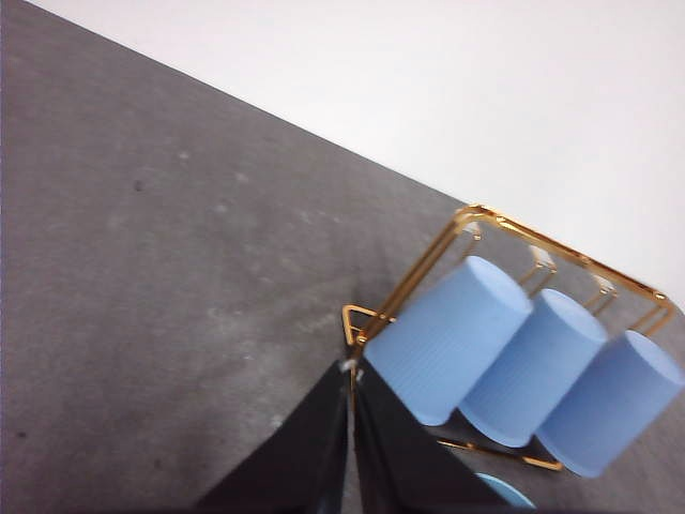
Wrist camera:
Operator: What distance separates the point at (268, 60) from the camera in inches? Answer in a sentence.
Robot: Its depth is about 26.2 inches.
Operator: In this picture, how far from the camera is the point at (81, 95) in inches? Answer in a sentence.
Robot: It's about 20.1 inches away.
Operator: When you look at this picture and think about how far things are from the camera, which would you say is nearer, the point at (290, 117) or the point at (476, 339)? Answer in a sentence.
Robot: The point at (476, 339) is nearer.
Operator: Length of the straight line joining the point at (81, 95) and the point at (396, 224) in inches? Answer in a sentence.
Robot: It comes to 15.6 inches.
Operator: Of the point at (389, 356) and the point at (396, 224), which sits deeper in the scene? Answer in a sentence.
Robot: It would be the point at (396, 224).
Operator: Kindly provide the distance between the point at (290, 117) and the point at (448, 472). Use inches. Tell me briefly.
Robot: About 27.4 inches, straight-line.
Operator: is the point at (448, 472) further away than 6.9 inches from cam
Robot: Nope
